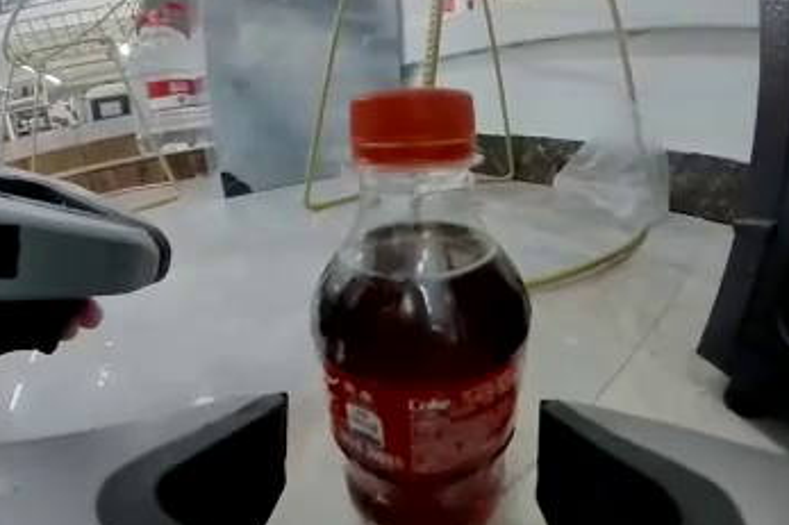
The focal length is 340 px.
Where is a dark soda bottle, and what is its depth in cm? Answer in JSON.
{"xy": [421, 307], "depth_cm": 6.7}
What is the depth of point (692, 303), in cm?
23.8
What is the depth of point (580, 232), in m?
0.398
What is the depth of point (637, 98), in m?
0.452
